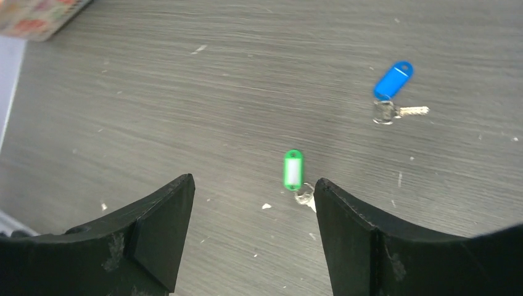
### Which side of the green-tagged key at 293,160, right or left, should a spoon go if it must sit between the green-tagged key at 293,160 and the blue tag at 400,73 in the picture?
right

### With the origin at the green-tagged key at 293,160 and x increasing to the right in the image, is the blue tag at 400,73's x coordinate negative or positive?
positive

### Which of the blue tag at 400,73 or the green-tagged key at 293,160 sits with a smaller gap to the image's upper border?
the blue tag

